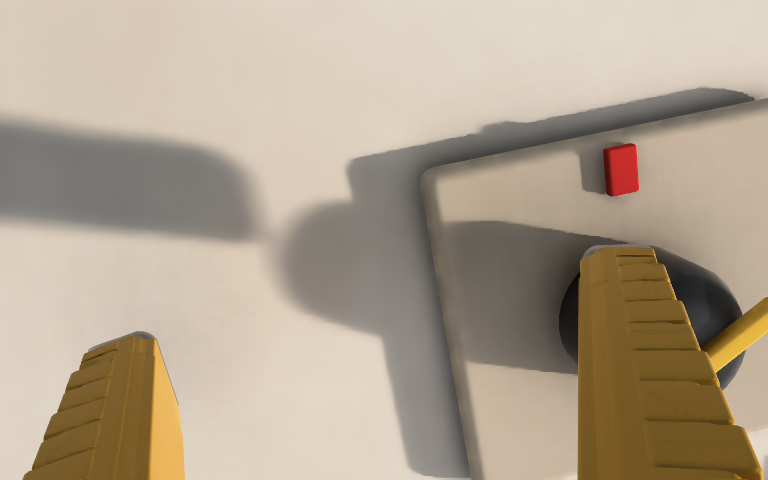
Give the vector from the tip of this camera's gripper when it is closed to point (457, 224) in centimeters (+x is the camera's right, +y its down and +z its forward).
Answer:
(2.7, -3.2, 1.9)

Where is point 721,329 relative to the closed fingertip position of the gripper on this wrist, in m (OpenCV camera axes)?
(0.104, 0.000, 0.001)

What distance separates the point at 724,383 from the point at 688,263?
0.130 ft

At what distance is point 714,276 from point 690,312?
0.02m

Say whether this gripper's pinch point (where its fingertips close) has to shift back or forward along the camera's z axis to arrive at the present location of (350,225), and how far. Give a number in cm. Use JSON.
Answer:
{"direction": "forward", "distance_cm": 2.8}

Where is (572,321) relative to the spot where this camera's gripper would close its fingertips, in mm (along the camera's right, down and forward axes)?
(66, 0, 22)

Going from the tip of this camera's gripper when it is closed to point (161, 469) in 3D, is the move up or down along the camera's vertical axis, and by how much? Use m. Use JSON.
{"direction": "down", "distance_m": 0.018}

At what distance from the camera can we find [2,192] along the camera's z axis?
180 mm

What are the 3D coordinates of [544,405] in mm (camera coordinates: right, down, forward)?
(59, 61, 208)

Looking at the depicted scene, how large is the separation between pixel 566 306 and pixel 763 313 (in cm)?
5.6

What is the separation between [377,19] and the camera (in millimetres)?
179

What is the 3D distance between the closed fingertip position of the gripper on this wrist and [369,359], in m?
0.04

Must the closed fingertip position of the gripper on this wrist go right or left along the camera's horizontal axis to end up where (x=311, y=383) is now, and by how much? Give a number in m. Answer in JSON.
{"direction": "left", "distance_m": 0.024}

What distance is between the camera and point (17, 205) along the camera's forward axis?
0.18 m

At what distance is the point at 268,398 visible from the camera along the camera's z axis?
20.8 cm

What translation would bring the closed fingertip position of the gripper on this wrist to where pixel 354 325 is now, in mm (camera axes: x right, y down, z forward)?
(-8, 4, 38)

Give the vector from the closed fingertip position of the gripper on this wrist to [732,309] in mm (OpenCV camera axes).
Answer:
(108, -6, 3)

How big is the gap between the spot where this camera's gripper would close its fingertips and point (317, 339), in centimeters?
4.4

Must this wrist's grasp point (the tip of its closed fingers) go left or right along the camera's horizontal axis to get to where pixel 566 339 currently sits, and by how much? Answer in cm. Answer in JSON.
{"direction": "right", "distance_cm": 6.6}

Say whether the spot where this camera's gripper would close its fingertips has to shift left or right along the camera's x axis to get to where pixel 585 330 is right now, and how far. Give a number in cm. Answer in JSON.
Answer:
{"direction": "right", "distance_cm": 4.5}
